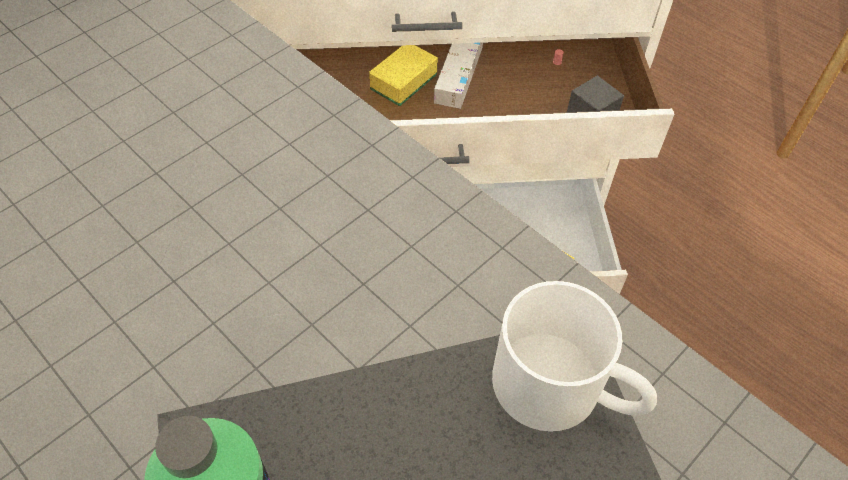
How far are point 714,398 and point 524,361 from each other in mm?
148

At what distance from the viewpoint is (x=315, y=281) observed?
64.4 centimetres

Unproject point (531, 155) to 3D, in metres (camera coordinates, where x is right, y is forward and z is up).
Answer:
(0.170, 1.208, 0.134)

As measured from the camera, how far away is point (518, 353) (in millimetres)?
602

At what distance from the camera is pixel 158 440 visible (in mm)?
407

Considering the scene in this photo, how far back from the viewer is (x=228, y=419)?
1.869ft

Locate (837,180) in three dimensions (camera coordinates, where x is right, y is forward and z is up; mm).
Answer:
(932, 1717, 134)

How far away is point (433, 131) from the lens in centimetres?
114.7

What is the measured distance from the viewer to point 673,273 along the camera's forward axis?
155.8 cm

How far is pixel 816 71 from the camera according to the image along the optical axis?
193.2 cm

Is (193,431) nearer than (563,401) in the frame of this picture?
Yes

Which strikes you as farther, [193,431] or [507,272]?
[507,272]

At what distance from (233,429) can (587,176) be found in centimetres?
118.3

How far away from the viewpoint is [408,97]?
1298 mm

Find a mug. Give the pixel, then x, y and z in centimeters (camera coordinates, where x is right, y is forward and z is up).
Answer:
(562, 351), at (11.0, 60.4, -8.8)

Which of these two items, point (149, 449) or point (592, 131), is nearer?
point (149, 449)

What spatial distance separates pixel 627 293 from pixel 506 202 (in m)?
0.316

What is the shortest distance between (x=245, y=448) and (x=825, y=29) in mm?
2091
